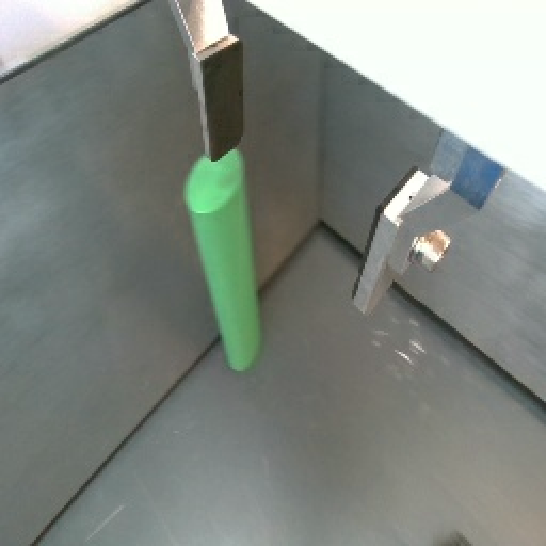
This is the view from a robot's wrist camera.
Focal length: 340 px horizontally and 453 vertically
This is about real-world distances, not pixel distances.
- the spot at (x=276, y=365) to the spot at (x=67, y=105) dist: 227 mm
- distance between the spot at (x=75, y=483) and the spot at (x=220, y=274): 171 mm
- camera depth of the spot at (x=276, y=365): 300 mm
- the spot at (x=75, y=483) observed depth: 251 mm
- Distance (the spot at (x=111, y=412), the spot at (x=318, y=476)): 167 mm
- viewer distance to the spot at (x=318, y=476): 256 mm
